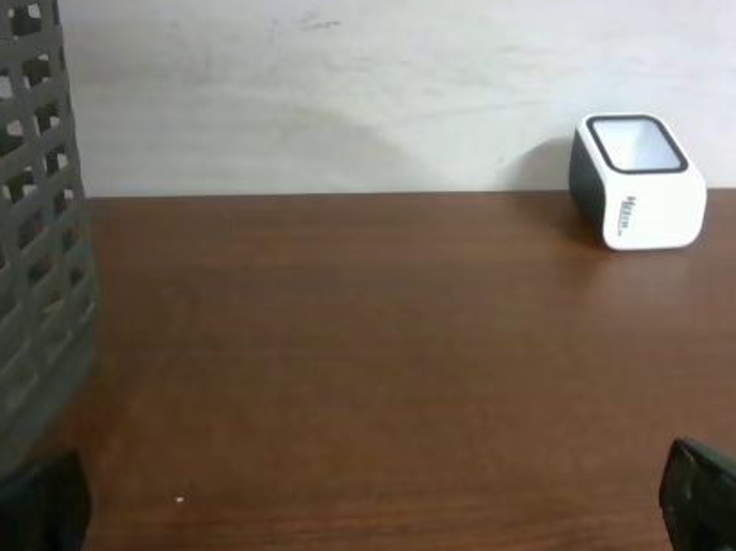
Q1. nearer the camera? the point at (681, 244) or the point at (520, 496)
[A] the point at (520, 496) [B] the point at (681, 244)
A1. [A] the point at (520, 496)

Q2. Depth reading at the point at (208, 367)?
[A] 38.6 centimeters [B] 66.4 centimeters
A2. [A] 38.6 centimeters

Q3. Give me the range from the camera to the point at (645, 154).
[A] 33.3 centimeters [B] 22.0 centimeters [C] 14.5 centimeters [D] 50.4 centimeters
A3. [D] 50.4 centimeters

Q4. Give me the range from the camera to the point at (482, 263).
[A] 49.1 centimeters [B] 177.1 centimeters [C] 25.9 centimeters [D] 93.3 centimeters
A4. [A] 49.1 centimeters

